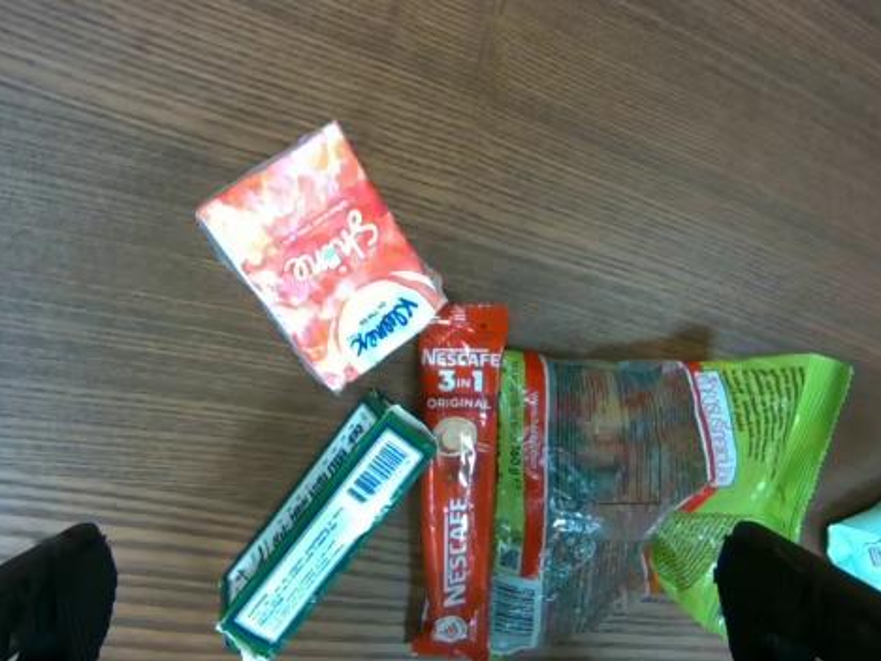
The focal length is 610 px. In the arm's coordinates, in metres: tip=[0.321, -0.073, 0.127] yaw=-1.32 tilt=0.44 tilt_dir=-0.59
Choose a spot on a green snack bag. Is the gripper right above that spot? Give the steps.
Green snack bag: at (770, 398)
Going straight down, the gripper lands at: (290, 369)
Error right in the image: about 0.196 m
Error up in the image: about -0.016 m
Image right, in the arm's axes = (cos(yaw), sin(yaw)) = (cos(-1.32), sin(-1.32)) = (0.248, -0.969)
Image up, in the arm's axes = (-sin(yaw), cos(yaw)) = (0.969, 0.248)
Move = error right * image right + error up * image up = 0.196 * (0.248, -0.969) + (-0.016) * (0.969, 0.248) = (0.033, -0.194) m
New position = tip + move = (0.321, -0.073) + (0.033, -0.194) = (0.354, -0.267) m
Distance to move = sqrt(0.033^2 + (-0.194)^2) = 0.197 m
Lined up (within 0.02 m)? 0.197 >= 0.02, so no
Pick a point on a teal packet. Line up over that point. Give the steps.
Teal packet: at (332, 511)
Going straight down, the gripper lands at: (290, 369)
Error right in the image: about 0.009 m
Error up in the image: about -0.042 m
Image right, in the arm's axes = (cos(yaw), sin(yaw)) = (cos(-1.32), sin(-1.32)) = (0.248, -0.969)
Image up, in the arm's axes = (-sin(yaw), cos(yaw)) = (0.969, 0.248)
Move = error right * image right + error up * image up = 0.009 * (0.248, -0.969) + (-0.042) * (0.969, 0.248) = (-0.038, -0.019) m
New position = tip + move = (0.321, -0.073) + (-0.038, -0.019) = (0.283, -0.092) m
Distance to move = sqrt((-0.038)^2 + (-0.019)^2) = 0.042 m
Lined up already (within 0.02 m)? 0.042 >= 0.02, so no
